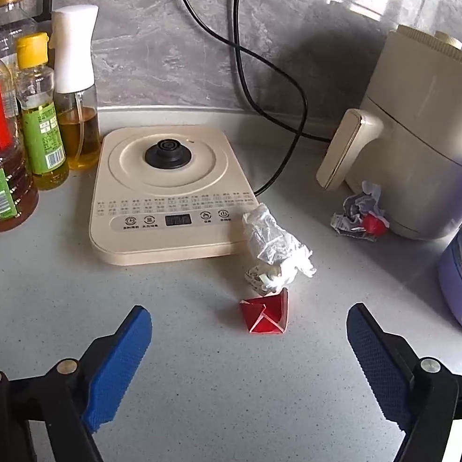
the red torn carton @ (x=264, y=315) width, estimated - 3.7 cm
